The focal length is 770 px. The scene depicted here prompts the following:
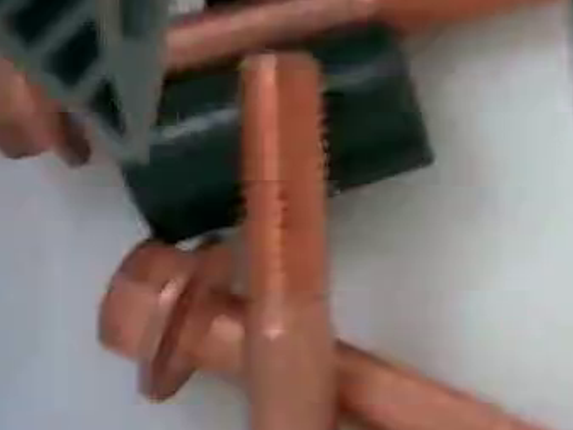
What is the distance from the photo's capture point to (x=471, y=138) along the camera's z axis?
0.207 m

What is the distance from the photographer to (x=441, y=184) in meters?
0.209

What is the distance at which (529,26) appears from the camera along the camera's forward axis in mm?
203

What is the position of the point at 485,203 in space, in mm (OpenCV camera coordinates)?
(54, -3, 209)

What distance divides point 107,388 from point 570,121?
0.485ft

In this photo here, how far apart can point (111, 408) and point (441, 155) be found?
0.117 metres

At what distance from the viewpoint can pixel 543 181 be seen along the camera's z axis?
0.683ft

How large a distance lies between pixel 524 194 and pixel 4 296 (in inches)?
5.76

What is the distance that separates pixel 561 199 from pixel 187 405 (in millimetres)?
119

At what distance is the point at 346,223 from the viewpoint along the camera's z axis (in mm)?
211

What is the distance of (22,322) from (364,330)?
0.096m

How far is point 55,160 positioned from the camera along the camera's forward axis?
8.31 inches

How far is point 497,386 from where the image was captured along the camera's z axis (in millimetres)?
215

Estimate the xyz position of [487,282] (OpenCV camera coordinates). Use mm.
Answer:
(56, 19, 212)

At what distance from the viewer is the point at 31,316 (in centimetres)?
21.7

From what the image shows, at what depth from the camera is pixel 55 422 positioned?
0.722ft

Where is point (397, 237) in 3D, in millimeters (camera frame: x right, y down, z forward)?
(31, 6, 211)
